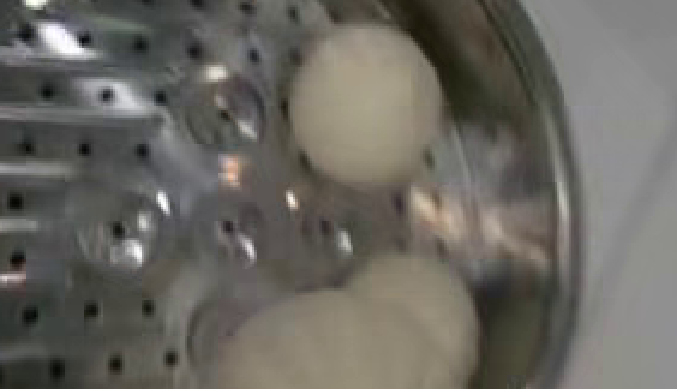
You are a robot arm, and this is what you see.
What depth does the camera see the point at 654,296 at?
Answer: 0.639 metres
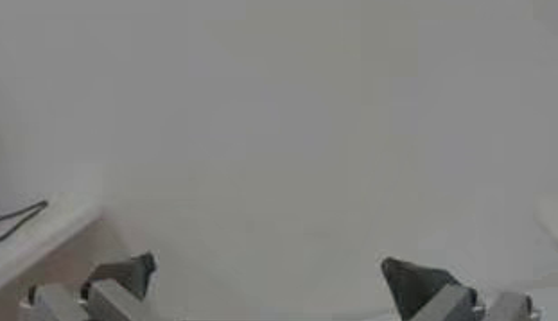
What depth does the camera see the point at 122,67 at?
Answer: 0.706 metres
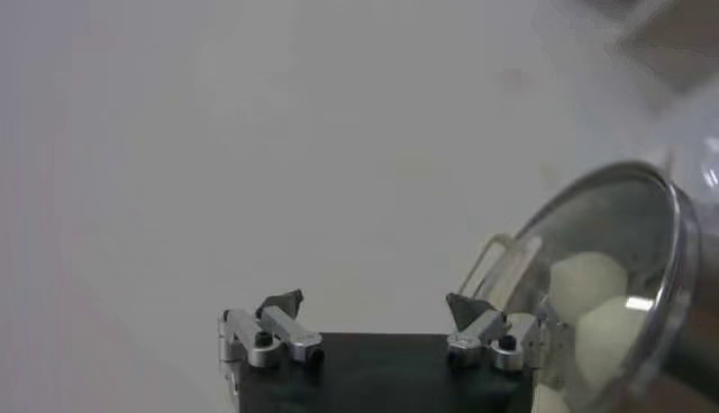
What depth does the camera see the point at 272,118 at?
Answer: 0.695 metres
